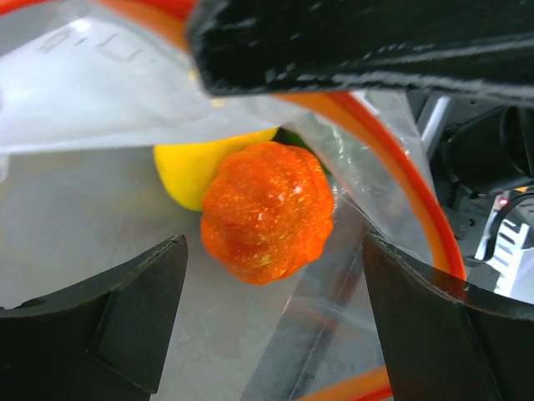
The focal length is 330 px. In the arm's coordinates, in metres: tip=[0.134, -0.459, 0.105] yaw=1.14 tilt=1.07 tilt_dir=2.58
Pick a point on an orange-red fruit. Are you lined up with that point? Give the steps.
Orange-red fruit: at (268, 204)
Where the gripper would land if lowered straight down: (265, 245)
Error right in the picture ≈ 0.000 m
Error up in the picture ≈ 0.020 m
Picture right, in the arm's axes = (cos(yaw), sin(yaw)) = (cos(1.14), sin(1.14)) = (0.418, 0.909)
Picture up, in the arm's axes = (-sin(yaw), cos(yaw)) = (-0.909, 0.418)
Move = error right × picture right + error up × picture up = 0.000 × (0.418, 0.909) + 0.020 × (-0.909, 0.418) = (-0.018, 0.008) m
New position = tip + move = (0.134, -0.459) + (-0.018, 0.008) = (0.116, -0.451) m
Length of the move = √((-0.018)² + 0.008²) = 0.01970 m
Lined up (within 0.02 m)? 0.01970 < 0.02, so yes
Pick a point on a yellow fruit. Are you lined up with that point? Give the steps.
Yellow fruit: at (188, 166)
Where the gripper would land if lowered straight down: (265, 245)
Error right in the picture ≈ -0.043 m
Error up in the picture ≈ 0.047 m
Picture right, in the arm's axes = (cos(yaw), sin(yaw)) = (cos(1.14), sin(1.14)) = (0.418, 0.909)
Picture up, in the arm's axes = (-sin(yaw), cos(yaw)) = (-0.909, 0.418)
Move = error right × picture right + error up × picture up = -0.043 × (0.418, 0.909) + 0.047 × (-0.909, 0.418) = (-0.061, -0.019) m
New position = tip + move = (0.134, -0.459) + (-0.061, -0.019) = (0.073, -0.478) m
Length of the move = √((-0.061)² + (-0.019)²) = 0.064 m
Lined up (within 0.02 m)? 0.064 ≥ 0.02, so no
